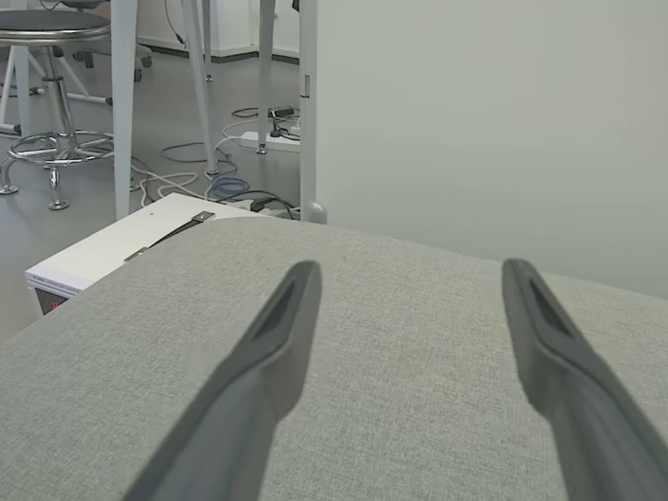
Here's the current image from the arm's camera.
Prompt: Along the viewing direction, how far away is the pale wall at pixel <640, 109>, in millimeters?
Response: The pale wall at pixel <640, 109> sits about 509 mm away.

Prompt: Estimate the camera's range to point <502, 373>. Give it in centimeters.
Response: 30.3 cm from the camera.

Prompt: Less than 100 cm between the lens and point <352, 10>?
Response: yes

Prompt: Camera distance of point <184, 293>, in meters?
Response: It's roughly 0.392 m from the lens.

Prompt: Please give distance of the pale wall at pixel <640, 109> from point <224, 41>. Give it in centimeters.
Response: I get 292.9 cm.

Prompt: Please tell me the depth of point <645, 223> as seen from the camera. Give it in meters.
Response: Close to 0.566 m.

